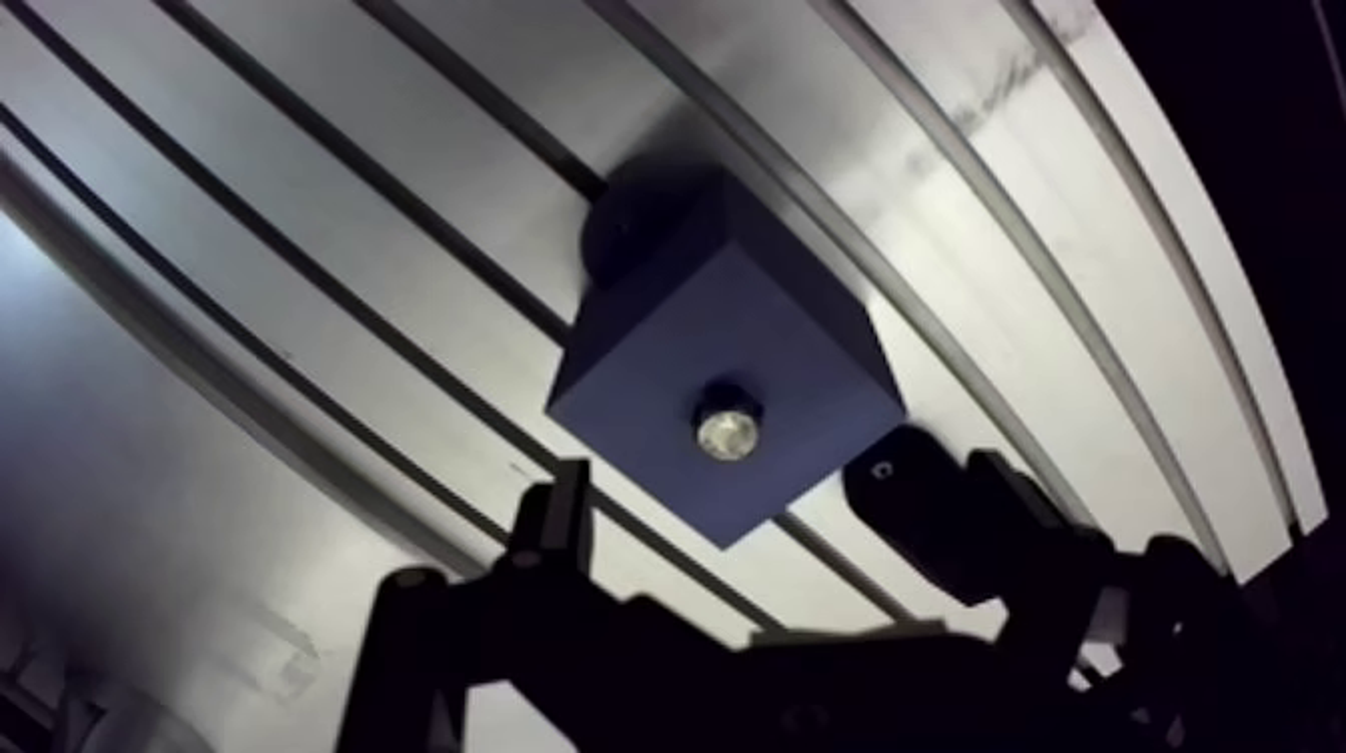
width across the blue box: 4.2 inches
